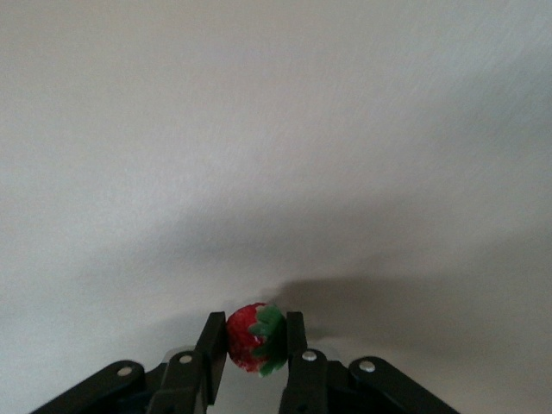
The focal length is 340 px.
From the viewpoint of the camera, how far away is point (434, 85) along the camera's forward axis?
13.9 centimetres

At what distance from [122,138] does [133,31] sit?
0.059m

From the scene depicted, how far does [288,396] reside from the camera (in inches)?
3.51

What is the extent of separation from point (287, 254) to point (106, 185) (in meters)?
0.122

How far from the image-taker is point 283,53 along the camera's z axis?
0.157 m

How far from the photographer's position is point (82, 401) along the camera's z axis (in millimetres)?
94

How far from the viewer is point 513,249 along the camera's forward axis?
0.451ft

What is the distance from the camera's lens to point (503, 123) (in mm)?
133

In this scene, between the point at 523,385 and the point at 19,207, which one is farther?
the point at 19,207

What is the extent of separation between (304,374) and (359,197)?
0.268ft

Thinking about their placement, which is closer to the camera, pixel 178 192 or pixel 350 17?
pixel 350 17

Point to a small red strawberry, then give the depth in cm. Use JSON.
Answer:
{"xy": [252, 338], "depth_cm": 14.4}

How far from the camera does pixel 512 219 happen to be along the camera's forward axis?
0.136 meters

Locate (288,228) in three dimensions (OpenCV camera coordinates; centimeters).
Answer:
(0.5, 1.0, 16.9)

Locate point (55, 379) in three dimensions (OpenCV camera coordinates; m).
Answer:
(-0.168, 0.129, 0.249)

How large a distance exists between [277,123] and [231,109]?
2.6 centimetres

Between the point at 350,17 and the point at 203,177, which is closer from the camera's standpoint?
the point at 350,17

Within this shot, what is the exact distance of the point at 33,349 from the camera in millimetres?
254
